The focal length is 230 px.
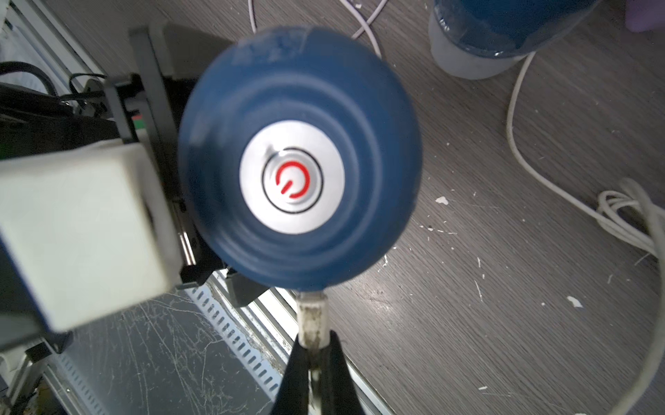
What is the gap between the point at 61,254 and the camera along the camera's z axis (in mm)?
45

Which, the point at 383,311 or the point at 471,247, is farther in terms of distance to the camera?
the point at 383,311

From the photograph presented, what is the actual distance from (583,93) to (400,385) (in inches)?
12.02

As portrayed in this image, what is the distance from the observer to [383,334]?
26.1 centimetres

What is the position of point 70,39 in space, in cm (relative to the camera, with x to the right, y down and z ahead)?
(-37.4, -23.8, 34.8)

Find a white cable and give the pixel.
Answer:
(512,118)

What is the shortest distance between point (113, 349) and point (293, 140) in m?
0.561

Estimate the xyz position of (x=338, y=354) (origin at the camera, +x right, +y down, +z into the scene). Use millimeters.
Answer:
(6, 46, 78)

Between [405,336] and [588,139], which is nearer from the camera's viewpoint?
[588,139]

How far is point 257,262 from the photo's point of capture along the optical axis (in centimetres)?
7.5

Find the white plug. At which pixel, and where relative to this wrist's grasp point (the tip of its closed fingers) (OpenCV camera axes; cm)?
[311,316], offset (-0.3, -1.7, -1.7)

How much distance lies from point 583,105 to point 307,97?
0.247 meters

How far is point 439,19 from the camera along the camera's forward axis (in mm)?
152

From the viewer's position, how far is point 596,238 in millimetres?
191

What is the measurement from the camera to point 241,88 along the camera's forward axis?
0.064 meters

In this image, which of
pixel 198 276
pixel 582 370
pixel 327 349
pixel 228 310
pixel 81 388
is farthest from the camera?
pixel 81 388

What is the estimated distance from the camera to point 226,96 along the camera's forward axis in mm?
65

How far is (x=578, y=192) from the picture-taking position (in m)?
0.191
